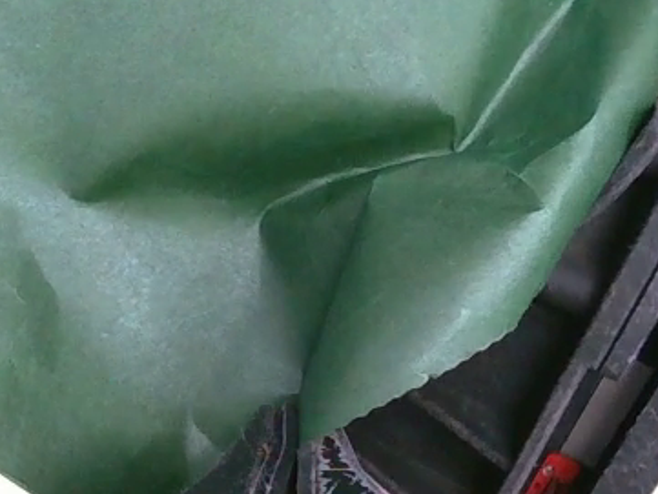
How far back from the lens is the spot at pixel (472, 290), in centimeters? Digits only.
12.3
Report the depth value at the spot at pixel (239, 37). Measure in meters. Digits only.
0.145
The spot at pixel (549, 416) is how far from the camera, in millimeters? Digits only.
148
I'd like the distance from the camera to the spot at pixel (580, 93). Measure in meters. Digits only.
0.134
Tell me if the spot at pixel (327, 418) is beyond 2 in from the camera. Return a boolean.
True
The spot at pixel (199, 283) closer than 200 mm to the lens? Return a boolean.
True
